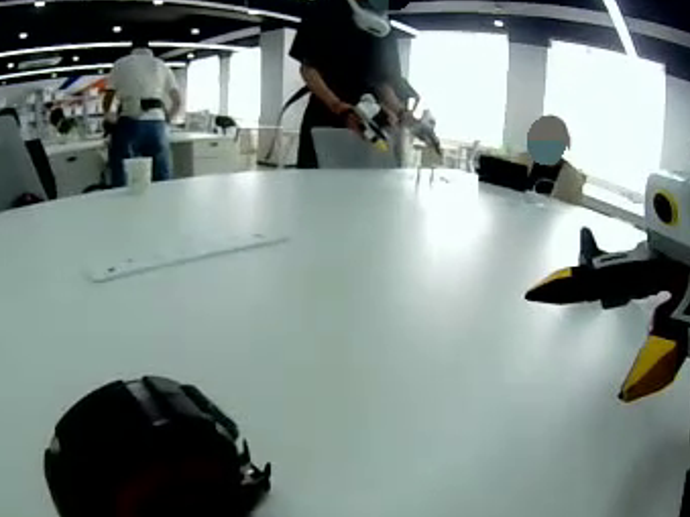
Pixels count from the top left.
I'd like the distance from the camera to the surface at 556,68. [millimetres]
4749 millimetres
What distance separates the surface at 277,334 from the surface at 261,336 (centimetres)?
1.5 centimetres
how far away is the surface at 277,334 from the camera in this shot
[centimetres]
38.0 centimetres
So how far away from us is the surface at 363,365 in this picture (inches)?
13.8 inches
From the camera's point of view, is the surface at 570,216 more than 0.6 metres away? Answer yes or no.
yes
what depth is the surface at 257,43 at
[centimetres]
630.7 centimetres
